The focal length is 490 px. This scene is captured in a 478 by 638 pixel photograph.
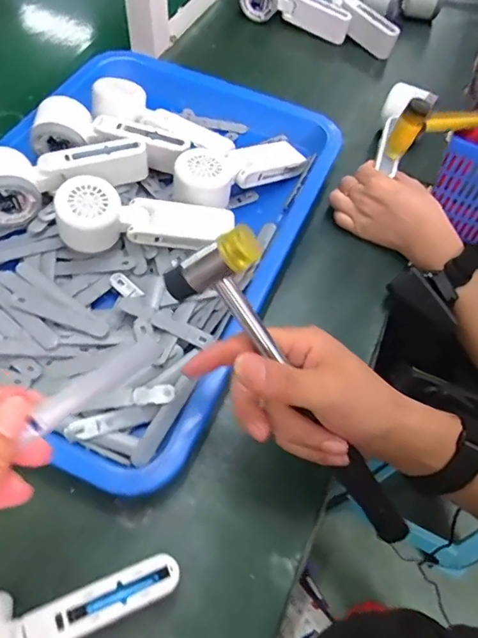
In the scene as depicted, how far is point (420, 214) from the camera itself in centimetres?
48.6

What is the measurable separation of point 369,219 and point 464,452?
0.26m

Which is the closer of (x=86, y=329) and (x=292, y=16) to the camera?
(x=86, y=329)

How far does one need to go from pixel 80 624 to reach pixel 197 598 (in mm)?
84

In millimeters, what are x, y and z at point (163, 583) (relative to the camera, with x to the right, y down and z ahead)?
(-49, 171, 315)

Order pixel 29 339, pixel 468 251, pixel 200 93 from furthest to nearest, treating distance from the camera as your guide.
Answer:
pixel 200 93
pixel 468 251
pixel 29 339

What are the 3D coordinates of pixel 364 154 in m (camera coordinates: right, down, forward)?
(0.168, -0.221, 0.655)

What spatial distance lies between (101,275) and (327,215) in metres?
0.25

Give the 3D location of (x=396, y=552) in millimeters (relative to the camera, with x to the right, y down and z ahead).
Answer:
(326, 482, 1011)

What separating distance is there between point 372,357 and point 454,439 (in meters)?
0.13

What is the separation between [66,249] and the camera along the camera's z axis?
1.561ft

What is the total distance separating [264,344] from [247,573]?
178 mm

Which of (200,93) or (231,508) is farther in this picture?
(200,93)

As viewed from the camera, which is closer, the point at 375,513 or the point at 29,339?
the point at 375,513

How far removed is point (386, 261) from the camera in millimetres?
520

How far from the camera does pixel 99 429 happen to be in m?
0.38

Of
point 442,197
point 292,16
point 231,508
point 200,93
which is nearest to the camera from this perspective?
point 231,508

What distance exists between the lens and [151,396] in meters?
0.40

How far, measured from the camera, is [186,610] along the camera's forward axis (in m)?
0.34

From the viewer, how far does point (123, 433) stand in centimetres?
39.4

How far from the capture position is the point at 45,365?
41.5 centimetres

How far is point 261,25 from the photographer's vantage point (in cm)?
75.7

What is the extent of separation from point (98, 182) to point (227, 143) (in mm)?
171
